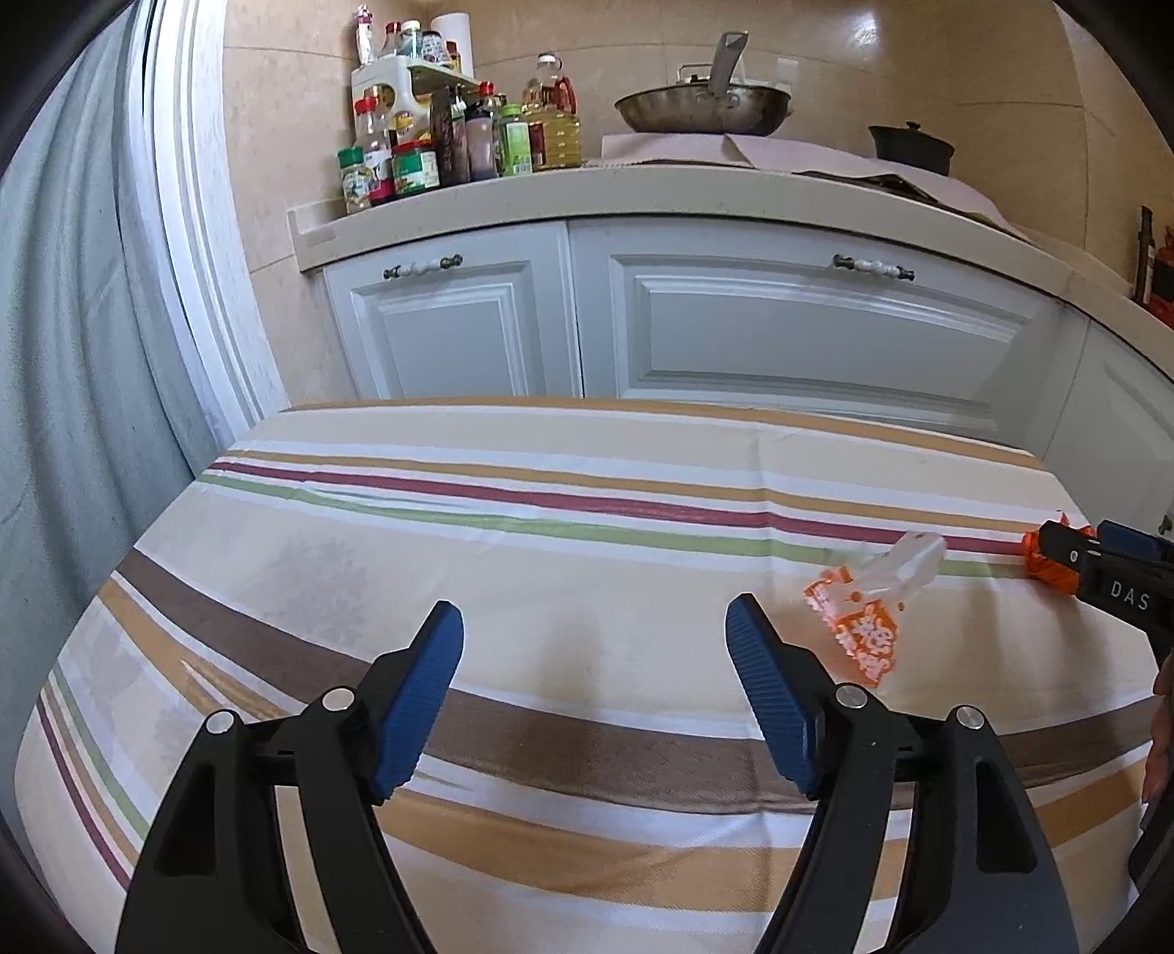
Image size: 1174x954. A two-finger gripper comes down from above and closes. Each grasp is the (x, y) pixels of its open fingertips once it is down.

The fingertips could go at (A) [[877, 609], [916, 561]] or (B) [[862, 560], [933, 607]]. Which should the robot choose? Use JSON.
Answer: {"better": "B", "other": "slips"}

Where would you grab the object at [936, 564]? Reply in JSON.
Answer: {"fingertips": [[814, 575], [914, 635]]}

